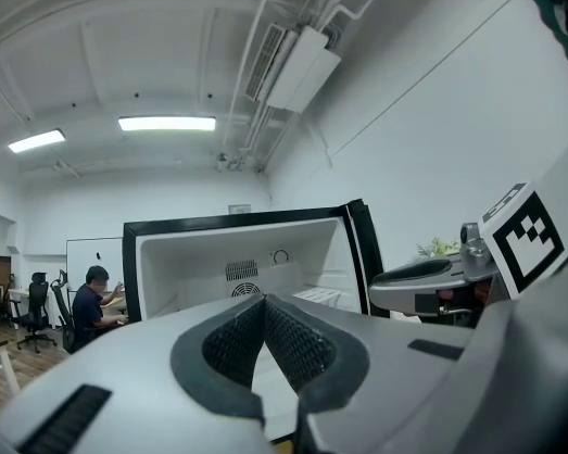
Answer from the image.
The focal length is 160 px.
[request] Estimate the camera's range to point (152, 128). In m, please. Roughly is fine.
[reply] About 1.40m.
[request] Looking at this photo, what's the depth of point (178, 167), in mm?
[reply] About 2616mm.
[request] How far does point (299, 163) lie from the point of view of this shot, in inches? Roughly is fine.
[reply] About 97in.
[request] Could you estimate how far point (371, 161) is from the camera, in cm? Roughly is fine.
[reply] About 149cm.
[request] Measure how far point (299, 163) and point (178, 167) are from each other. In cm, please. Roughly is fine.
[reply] About 226cm.
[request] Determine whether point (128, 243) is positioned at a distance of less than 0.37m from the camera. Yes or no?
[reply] Yes.
